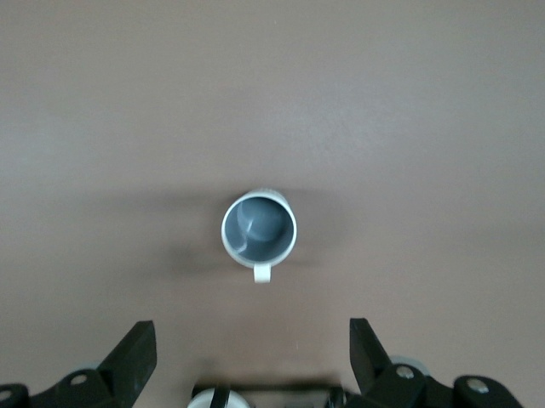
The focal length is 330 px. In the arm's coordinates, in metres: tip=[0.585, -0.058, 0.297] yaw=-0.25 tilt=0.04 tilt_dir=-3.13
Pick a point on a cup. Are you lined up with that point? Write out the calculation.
Cup: at (258, 225)
Where the gripper would land: (273, 222)
Error right in the image ≈ -0.020 m
Error up in the image ≈ -0.005 m
Image right, in the arm's axes = (cos(yaw), sin(yaw)) = (cos(-0.25), sin(-0.25)) = (0.969, -0.247)
Image up, in the arm's axes = (-sin(yaw), cos(yaw)) = (0.247, 0.969)
Move = error right × image right + error up × image up = -0.020 × (0.969, -0.247) + (-0.005) × (0.247, 0.969) = (-0.021, 0.000) m
New position = tip + move = (0.585, -0.058) + (-0.021, 0.000) = (0.564, -0.058) m
Distance to move = √((-0.021)² + 0.000²) = 0.021 m
Lined up (within 0.02 m)? 0.021 ≥ 0.02, so no
